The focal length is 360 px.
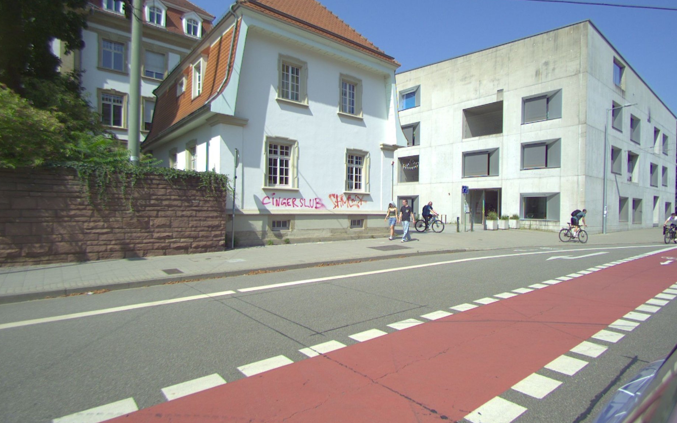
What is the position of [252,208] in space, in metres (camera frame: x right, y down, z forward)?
(-3.08, -0.09, 12.98)

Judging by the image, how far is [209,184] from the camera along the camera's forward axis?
36.1ft

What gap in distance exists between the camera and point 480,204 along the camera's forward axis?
32648 millimetres

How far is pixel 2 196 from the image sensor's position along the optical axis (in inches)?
324

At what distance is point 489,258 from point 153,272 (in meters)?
9.40

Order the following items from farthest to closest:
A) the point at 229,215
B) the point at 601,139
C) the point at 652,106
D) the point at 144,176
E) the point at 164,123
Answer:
the point at 652,106
the point at 601,139
the point at 164,123
the point at 229,215
the point at 144,176

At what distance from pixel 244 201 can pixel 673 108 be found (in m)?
49.0

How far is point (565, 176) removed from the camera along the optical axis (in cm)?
2481

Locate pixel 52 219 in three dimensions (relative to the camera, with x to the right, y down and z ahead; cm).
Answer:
(-695, 20, 884)

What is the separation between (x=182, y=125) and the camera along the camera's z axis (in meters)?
14.3

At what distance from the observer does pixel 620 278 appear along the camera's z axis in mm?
8256

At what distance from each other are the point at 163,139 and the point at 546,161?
24.7 m

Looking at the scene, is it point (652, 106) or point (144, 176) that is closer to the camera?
point (144, 176)

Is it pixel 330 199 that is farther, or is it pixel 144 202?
pixel 330 199

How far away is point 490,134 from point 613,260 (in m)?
19.5

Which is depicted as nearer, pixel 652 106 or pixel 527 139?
pixel 527 139

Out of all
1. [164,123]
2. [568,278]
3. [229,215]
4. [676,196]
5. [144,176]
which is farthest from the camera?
[676,196]

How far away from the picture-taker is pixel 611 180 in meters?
26.7

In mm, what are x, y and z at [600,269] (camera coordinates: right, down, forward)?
(6678, 1420, 9366)

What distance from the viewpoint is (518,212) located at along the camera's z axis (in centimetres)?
2657

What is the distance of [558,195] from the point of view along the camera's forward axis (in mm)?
25336

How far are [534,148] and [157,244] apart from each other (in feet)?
85.0

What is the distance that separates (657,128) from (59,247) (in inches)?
1844
